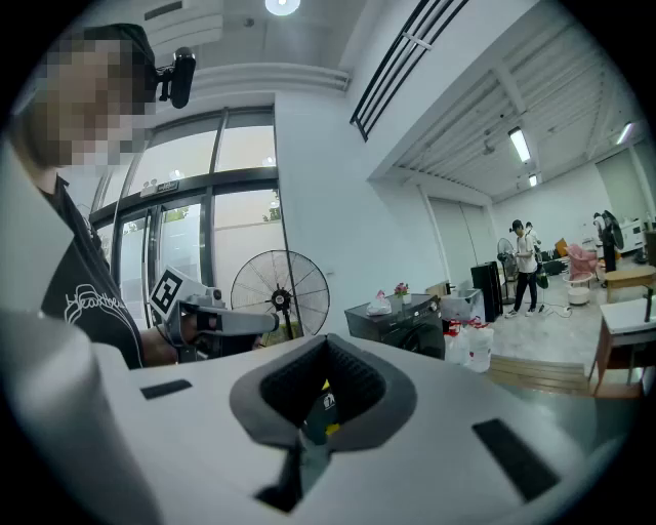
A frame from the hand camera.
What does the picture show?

A fisheye view past a gripper shows a person in a black shirt holding a device in a white room with a large fan, glass doors and people in the background.

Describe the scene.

A gripper's jaws fill the foreground of a wide fisheye view of a bright, white-walled room. On the left, a person in a black shirt with a blurred face holds a device with a black-and-white square marker, with a large round fan and glass doors behind. On the right, people stand farther back among furniture, bags and other items.

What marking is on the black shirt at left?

White script-style lettering

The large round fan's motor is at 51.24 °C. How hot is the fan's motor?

The fan's motor is at 51.24 °C.

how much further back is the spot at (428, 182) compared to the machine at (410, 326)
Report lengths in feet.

5.1 feet

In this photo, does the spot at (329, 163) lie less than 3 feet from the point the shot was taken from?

No

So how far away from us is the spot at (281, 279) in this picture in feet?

4.1 feet

